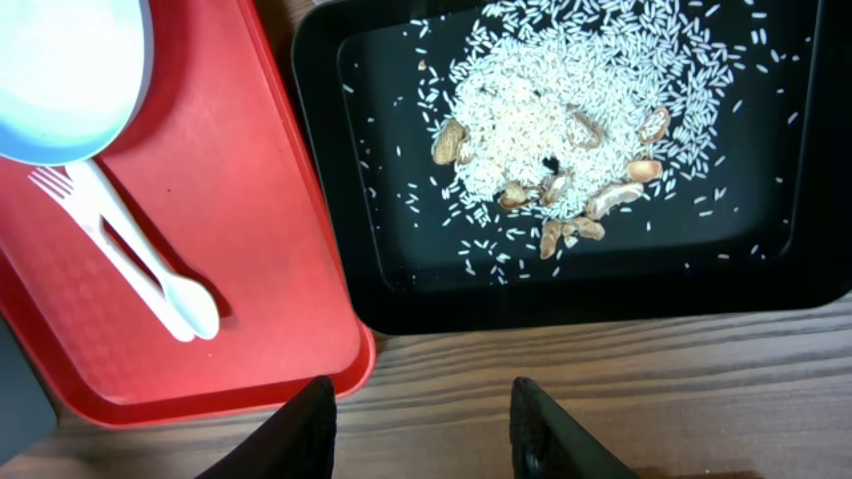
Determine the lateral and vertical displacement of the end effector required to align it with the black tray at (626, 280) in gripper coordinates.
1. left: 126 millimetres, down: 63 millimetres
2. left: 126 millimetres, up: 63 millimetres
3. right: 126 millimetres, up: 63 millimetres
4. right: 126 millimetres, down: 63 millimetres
4
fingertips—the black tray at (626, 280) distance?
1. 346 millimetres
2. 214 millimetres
2
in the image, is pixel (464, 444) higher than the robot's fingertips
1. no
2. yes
1
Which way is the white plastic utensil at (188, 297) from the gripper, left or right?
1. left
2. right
1
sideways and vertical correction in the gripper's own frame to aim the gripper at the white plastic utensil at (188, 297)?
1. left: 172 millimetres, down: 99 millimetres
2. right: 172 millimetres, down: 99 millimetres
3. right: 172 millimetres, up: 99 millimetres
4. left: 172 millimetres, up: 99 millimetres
1
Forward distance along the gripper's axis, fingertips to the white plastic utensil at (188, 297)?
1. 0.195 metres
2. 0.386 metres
1
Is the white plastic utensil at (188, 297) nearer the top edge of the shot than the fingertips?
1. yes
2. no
1
